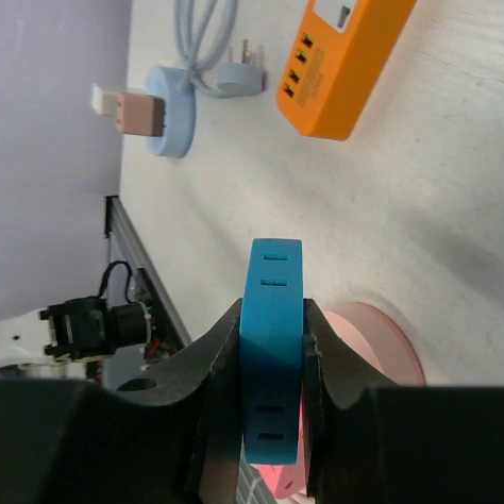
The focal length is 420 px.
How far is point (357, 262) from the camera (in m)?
0.271
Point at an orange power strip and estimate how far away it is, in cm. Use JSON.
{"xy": [348, 37], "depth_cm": 21.7}
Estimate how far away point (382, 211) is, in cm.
25.1
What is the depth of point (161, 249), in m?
0.604
